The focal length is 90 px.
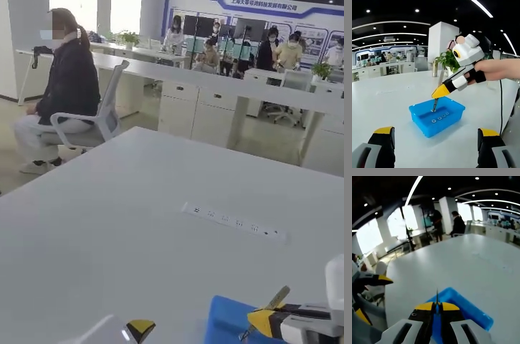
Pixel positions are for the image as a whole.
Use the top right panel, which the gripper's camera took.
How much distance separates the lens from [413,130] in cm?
24.6

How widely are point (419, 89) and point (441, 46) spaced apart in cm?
269.2

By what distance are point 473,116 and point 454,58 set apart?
535 mm

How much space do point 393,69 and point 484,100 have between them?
464.1cm

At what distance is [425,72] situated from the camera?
115.6cm

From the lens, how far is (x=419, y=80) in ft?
2.588

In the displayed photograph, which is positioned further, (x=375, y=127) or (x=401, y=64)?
(x=401, y=64)

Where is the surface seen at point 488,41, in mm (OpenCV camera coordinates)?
(1265, -1065, 1613)

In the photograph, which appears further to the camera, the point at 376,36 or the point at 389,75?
the point at 376,36

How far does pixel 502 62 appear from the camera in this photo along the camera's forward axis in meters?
0.169

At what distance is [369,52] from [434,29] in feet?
13.761

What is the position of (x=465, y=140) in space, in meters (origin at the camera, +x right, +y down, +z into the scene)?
(0.088, 0.170, 0.206)

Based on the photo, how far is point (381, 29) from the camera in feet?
9.320

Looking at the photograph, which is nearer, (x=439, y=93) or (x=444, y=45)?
(x=439, y=93)

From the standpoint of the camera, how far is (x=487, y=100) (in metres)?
0.447

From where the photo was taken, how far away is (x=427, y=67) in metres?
2.840

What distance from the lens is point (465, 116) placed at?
0.319 m

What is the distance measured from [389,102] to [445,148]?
1.184 ft

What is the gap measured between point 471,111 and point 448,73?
58.4cm

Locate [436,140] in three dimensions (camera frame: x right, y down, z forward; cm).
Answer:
(0.2, 16.5, 21.2)

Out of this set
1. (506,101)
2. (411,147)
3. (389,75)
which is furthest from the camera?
(389,75)

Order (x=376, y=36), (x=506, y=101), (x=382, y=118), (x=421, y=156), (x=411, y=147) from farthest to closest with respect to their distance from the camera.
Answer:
(x=376, y=36)
(x=506, y=101)
(x=382, y=118)
(x=411, y=147)
(x=421, y=156)

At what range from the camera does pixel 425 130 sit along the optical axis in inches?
8.23
